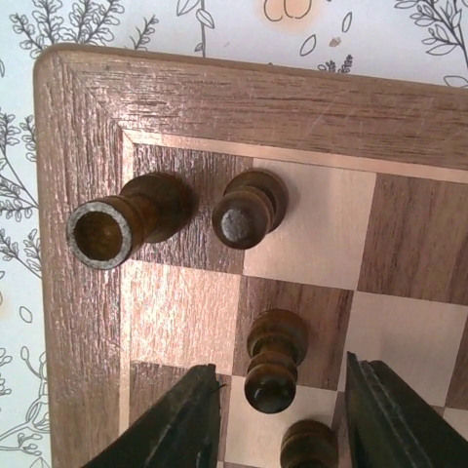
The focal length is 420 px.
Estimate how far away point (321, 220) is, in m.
0.105
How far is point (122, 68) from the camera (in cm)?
9.9
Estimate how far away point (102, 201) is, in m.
0.077
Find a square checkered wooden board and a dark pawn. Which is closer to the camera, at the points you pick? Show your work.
Square checkered wooden board: at (428, 257), depth ≈ 10.5 cm
Dark pawn: at (118, 221), depth ≈ 7.7 cm
Compare the depths: 7.7 < 10.5
Closer: dark pawn
